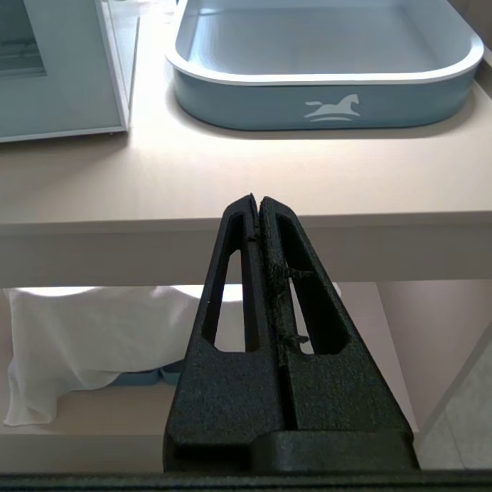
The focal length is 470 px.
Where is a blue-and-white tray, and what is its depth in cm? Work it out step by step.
Position in the image: (325, 101)
Edge pixels: (166, 55), (483, 55)
Apparent span = 483 - 166 = 317 px
Physical span ≈ 32.4 cm
Distance from the camera = focal length * physical span / apparent span = 470 * 32.4 / 317 = 48.0 cm
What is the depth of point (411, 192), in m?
0.410
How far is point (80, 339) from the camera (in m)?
0.716
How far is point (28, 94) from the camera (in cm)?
44.0
